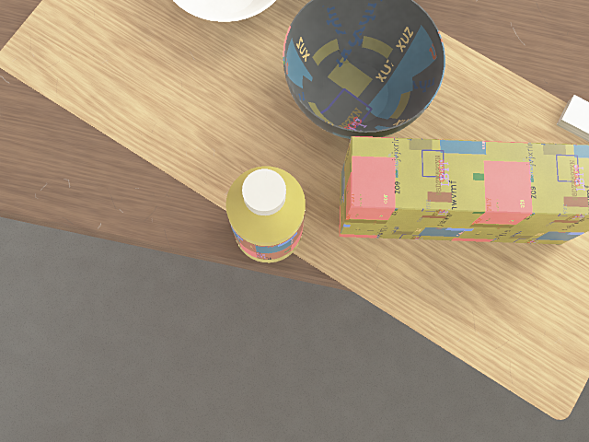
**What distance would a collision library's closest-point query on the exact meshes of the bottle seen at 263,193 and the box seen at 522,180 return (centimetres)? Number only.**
3.2

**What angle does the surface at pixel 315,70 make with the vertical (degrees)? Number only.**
43

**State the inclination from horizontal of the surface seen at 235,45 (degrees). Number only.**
0

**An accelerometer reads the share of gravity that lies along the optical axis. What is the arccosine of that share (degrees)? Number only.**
14

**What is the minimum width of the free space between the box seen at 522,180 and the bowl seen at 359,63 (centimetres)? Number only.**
1.4

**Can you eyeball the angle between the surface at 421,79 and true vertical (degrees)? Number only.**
30

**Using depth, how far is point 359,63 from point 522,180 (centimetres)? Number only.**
20.1

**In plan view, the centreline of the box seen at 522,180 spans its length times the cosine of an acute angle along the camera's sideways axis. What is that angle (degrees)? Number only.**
2

